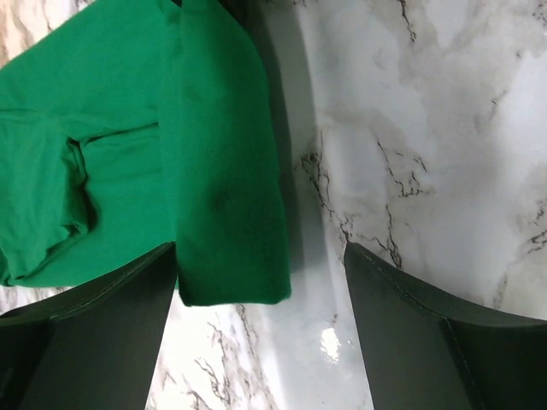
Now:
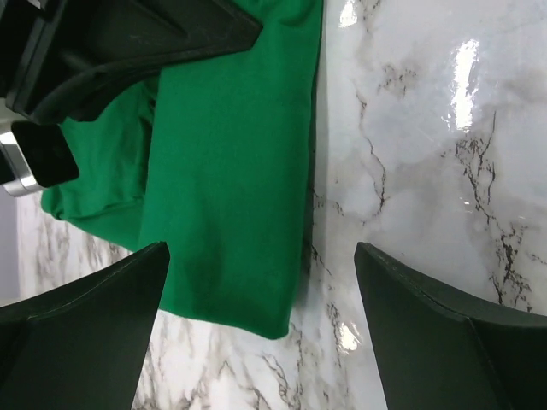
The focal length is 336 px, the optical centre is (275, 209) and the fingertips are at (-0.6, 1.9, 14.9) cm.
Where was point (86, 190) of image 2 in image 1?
[29, 245]
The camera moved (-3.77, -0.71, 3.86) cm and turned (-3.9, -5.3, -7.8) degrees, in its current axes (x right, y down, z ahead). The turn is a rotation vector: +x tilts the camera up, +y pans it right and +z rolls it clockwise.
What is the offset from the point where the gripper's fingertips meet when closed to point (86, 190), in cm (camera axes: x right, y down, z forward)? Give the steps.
Match in image 1: (29, 245)
Lens distortion: too large to triangulate
Estimated depth: about 31.2 cm
Right of the camera: about -17.8 cm
Down from the camera: about -1.8 cm
Offset = (right, down, depth) - fingertips = (-17.8, -1.8, 31.2) - (-0.6, 1.9, 14.9) = (-17.2, -3.7, 16.3) cm
Between the fingers? no
